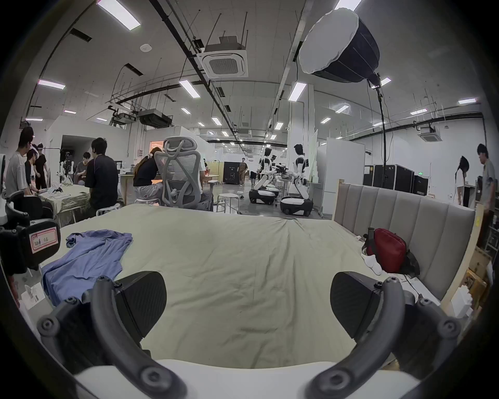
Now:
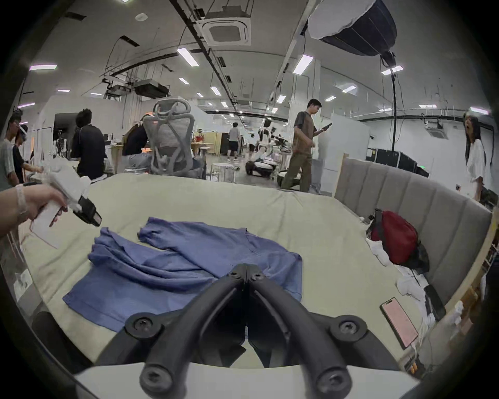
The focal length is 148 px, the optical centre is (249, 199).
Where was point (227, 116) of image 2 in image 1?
[228, 144]
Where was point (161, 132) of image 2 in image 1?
[170, 167]
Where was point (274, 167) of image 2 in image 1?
[276, 193]
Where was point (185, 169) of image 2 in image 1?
[194, 201]
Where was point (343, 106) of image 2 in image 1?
[339, 126]
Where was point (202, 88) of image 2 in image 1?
[203, 118]
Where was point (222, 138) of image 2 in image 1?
[224, 167]
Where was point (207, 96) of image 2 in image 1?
[208, 125]
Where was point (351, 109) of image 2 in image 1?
[347, 128]
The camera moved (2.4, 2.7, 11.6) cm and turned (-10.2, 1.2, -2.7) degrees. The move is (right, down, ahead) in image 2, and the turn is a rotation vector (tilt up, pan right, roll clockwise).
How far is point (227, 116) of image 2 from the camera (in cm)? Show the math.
Match in image 1: (228, 144)
Lens distortion: too large to triangulate
Depth ≈ 676.3 cm
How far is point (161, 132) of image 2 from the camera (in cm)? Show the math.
Match in image 1: (170, 167)
Lens distortion: too large to triangulate
Depth ≈ 107.6 cm
